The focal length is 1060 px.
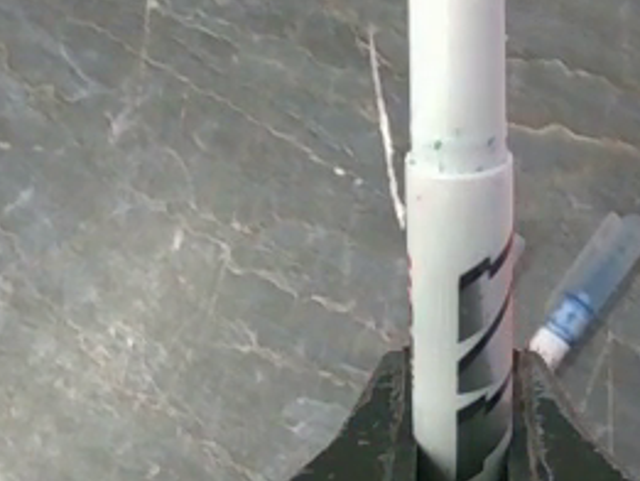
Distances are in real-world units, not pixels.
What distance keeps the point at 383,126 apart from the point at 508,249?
254 millimetres

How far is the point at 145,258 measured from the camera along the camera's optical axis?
35.7 cm

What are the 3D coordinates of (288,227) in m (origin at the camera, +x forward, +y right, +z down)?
(0.350, -0.009, -0.004)

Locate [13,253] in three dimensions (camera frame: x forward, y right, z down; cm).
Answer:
(36.7, -9.9, 0.5)

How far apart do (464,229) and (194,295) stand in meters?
0.262

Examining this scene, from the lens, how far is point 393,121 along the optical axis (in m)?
0.349

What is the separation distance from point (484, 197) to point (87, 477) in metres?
0.278

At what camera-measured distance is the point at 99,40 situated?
37.6 centimetres

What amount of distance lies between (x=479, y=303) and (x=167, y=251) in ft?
0.870

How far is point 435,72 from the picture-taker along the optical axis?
0.301 feet

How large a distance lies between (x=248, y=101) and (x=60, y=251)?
79 mm

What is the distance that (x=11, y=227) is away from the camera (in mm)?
369

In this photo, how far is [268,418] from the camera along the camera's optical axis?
33.9 centimetres

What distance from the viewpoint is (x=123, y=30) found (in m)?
0.375

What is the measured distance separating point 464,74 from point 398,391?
4.7cm

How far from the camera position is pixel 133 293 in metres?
0.356

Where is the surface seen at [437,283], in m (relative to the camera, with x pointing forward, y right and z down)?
(0.098, 0.011, 0.004)

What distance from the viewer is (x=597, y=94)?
33.7cm
